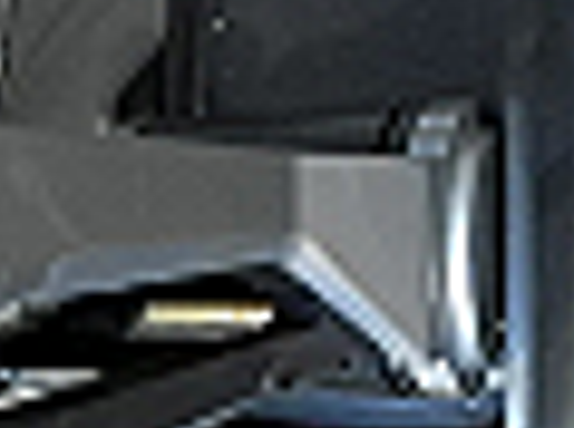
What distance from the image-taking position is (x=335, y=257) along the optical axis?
0.256 metres

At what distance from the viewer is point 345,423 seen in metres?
0.438

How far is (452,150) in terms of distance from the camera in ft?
1.071

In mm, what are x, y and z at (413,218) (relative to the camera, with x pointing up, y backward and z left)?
(-2, -296, -45)

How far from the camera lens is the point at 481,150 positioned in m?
0.338

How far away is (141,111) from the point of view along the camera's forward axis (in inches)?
18.82

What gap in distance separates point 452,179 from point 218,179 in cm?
13.6

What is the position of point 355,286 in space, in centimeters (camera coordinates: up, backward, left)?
(-2.3, -26.5, -2.2)

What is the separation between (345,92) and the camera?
45.9 cm

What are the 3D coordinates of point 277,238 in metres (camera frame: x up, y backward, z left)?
(-0.007, -0.233, 0.002)

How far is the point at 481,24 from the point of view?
434mm

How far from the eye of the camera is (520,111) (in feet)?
1.175

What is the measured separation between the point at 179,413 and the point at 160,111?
0.967ft

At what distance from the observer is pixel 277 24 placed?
1.591ft

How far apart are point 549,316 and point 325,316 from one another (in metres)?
0.154

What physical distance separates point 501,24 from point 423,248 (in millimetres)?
177

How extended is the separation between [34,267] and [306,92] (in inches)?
12.90
